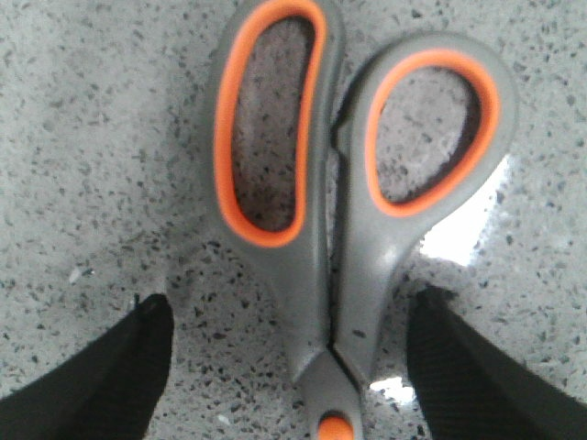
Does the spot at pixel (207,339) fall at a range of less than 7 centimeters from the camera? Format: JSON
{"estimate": false}
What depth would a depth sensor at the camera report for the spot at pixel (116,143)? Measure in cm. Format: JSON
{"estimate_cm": 13.2}
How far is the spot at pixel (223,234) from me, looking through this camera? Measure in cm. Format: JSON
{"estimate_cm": 12.7}
